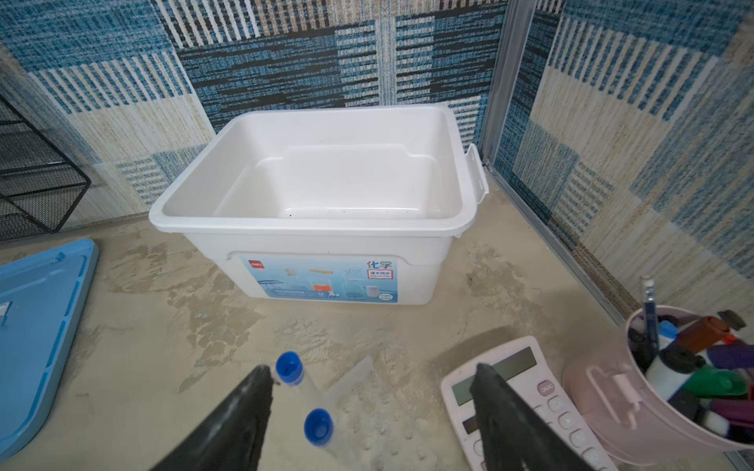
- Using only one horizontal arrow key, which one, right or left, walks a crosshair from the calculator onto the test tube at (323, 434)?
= left
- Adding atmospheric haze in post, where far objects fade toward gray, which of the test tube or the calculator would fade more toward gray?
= the calculator
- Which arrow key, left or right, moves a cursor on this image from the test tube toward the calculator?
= right
